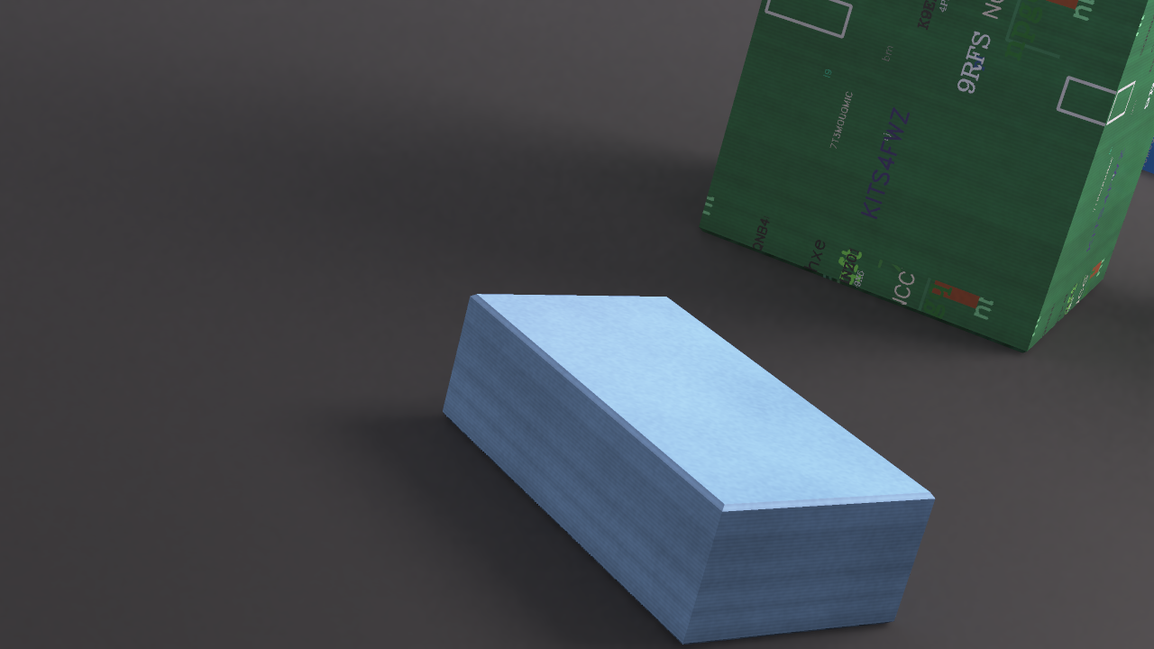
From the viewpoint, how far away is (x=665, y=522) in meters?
0.243

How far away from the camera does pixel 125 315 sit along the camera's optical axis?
292 mm

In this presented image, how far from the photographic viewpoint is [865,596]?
0.834ft

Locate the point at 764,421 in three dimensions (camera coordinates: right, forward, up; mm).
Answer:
(24, 262, -12)

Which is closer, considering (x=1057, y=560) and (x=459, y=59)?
(x=1057, y=560)

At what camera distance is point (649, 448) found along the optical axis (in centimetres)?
24.6

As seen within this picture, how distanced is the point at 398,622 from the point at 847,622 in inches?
2.33

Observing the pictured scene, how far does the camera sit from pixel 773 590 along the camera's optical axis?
0.245 m

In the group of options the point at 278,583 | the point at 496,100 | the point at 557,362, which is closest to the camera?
the point at 278,583

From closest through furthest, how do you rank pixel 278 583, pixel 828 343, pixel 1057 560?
pixel 278 583 → pixel 1057 560 → pixel 828 343

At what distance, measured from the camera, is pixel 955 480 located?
310mm

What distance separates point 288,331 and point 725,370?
68 millimetres

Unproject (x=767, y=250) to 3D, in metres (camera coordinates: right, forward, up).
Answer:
(0.037, 0.393, 0.014)

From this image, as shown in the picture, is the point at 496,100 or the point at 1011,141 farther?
the point at 496,100

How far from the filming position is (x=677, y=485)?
241 mm

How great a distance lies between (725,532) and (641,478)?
0.016 m

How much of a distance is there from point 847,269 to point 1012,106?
1.74 inches

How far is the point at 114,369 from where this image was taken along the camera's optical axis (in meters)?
0.274

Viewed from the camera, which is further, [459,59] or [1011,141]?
[459,59]

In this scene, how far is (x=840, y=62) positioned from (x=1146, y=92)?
6.1cm

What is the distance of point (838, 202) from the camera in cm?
38.5

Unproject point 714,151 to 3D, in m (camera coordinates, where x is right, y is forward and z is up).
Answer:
(0.031, 0.459, 0.039)

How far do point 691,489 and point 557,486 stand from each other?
28 mm
